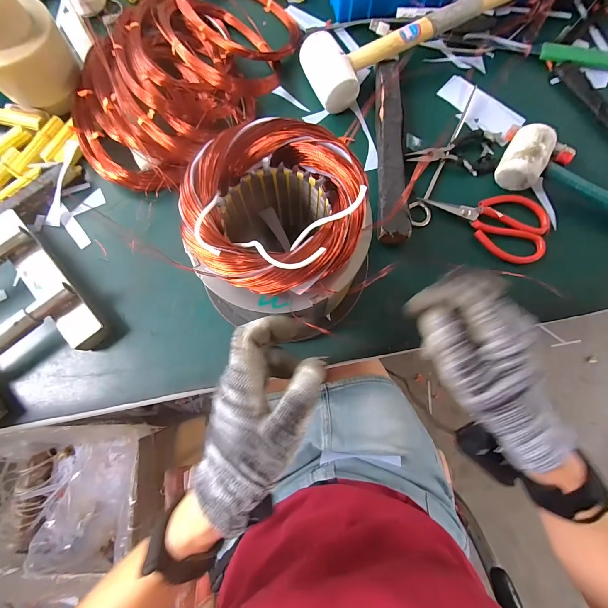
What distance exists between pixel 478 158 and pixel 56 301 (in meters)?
0.538

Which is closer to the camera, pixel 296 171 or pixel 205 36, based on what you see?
pixel 296 171

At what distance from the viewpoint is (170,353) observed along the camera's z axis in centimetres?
37.8

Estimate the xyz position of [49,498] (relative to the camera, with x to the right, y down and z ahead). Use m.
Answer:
(-0.618, 0.473, 0.749)

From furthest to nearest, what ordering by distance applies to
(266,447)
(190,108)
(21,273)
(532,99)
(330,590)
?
(532,99)
(190,108)
(21,273)
(330,590)
(266,447)

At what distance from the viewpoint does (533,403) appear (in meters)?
0.221

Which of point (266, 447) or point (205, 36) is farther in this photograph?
point (205, 36)

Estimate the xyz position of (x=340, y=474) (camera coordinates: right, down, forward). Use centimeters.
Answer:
(5.3, 25.1, 45.5)

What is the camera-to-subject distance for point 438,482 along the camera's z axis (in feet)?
1.512

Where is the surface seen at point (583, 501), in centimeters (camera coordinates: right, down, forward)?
(20.7, 14.6, 22.8)

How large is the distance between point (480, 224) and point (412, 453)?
344 millimetres

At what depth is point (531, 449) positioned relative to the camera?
0.224m

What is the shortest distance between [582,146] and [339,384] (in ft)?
1.648

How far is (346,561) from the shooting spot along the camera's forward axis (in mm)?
258

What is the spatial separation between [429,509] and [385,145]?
0.486 m

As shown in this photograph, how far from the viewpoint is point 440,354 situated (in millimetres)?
229

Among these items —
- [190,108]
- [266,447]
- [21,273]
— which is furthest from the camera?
[190,108]

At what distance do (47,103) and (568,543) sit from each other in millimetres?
773

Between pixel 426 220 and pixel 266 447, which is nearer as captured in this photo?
pixel 266 447

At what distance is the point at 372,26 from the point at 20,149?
20.57 inches

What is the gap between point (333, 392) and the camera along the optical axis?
0.512 metres

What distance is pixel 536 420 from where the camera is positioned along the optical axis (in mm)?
223

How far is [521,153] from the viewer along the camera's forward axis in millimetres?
362
